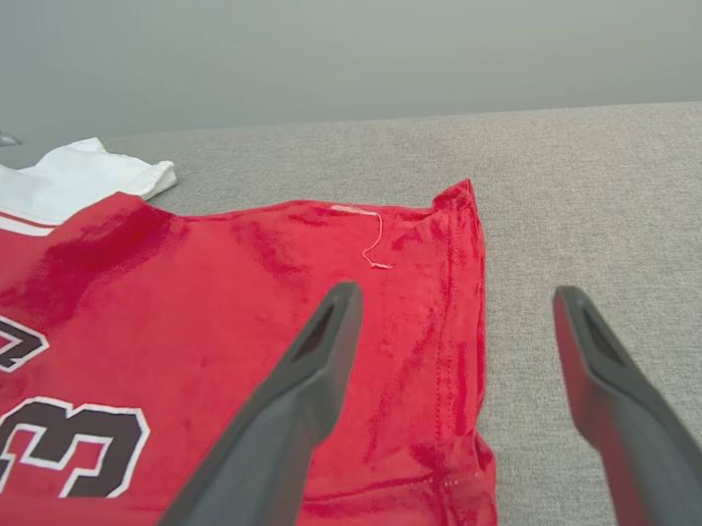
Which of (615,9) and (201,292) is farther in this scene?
(615,9)

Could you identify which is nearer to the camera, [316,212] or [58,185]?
[316,212]

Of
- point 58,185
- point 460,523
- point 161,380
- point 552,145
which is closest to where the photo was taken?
point 460,523

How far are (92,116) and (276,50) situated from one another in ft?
1.039

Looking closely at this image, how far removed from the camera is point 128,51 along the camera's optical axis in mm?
660

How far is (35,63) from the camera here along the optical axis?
2.331 feet

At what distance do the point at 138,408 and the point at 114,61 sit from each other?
1.931 ft

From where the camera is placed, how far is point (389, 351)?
224 millimetres

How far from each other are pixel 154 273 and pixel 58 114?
60.8 cm

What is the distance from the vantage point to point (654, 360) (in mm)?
193

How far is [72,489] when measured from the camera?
0.709 feet

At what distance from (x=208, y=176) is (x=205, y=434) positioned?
8.27 inches

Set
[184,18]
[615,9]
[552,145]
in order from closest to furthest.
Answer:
[552,145] → [615,9] → [184,18]

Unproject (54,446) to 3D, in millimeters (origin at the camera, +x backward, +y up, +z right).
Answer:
(-232, -79, -127)

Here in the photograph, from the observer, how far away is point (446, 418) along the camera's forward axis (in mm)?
194

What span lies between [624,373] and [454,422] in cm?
12.7

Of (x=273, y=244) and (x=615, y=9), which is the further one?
(x=615, y=9)

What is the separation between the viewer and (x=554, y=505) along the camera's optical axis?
168 mm

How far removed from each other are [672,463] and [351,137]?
1.172 feet

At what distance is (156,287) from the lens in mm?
288

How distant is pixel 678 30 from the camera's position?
0.470 metres

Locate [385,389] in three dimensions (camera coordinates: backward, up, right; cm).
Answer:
(-21.2, -5.5, 1.5)

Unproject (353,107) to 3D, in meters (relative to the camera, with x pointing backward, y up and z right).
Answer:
(-0.640, 0.205, 0.005)
